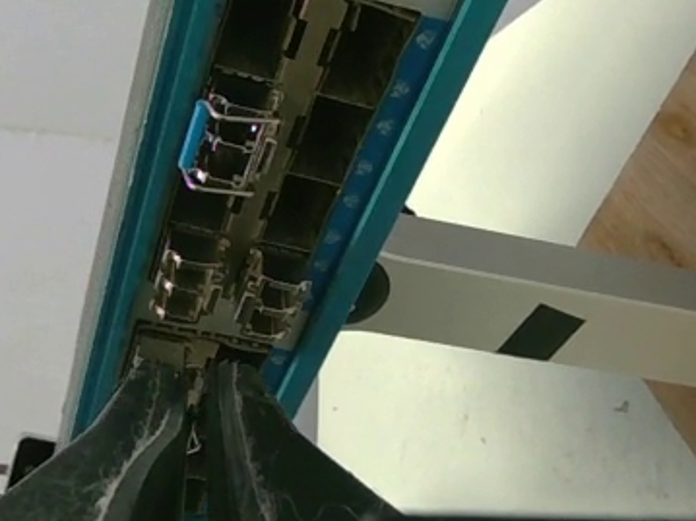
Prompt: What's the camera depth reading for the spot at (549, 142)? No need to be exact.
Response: 58cm.

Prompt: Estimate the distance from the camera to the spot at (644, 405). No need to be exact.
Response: 48cm.

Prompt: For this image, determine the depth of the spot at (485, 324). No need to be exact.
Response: 28cm.

